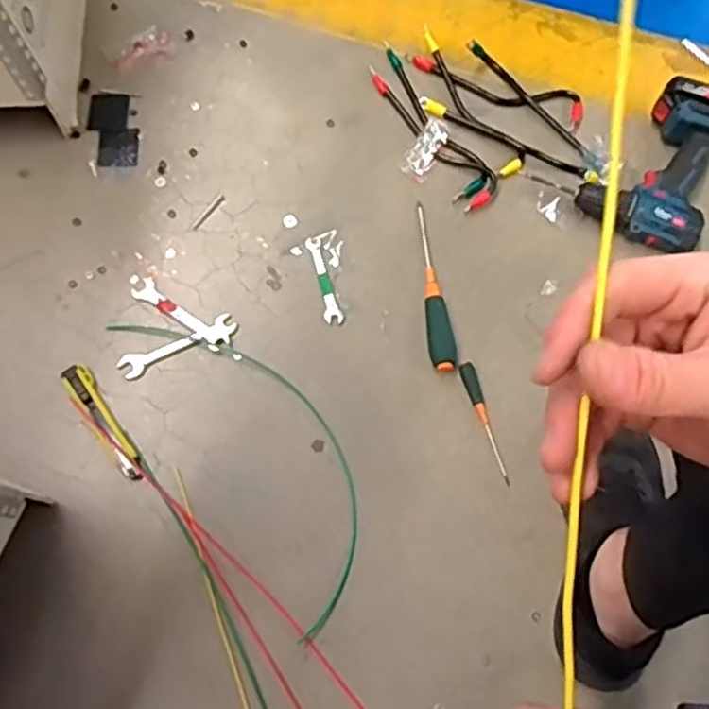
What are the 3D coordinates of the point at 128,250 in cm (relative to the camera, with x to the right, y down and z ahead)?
(-29.0, -13.4, 91.1)

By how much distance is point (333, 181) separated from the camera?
94.2cm

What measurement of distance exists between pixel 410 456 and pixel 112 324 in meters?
0.400

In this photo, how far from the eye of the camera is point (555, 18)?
40.17 inches

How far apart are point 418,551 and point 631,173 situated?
0.560 m

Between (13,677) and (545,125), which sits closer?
(13,677)

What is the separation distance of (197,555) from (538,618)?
0.382 m

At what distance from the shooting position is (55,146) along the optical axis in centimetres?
94.6

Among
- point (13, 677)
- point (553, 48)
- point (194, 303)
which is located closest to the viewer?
point (13, 677)

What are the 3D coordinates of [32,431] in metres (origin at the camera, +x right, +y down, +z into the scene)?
(-0.374, 0.089, 0.824)

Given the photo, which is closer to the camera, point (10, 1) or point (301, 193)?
point (10, 1)

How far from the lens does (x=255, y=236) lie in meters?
0.916

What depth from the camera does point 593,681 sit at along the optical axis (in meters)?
0.713

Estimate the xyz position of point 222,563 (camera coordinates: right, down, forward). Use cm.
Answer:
(-14.8, 23.4, 79.5)

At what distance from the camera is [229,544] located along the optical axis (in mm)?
803

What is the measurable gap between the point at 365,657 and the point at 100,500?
1.124 feet

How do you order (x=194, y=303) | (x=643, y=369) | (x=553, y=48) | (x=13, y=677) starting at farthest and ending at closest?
(x=553, y=48) → (x=194, y=303) → (x=13, y=677) → (x=643, y=369)

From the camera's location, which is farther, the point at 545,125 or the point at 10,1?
the point at 545,125

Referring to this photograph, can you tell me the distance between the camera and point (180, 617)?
780 mm

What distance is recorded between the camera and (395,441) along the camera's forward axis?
82.9cm

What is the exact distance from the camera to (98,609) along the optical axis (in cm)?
77.9

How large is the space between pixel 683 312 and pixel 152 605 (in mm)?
683

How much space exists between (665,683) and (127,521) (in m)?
0.609
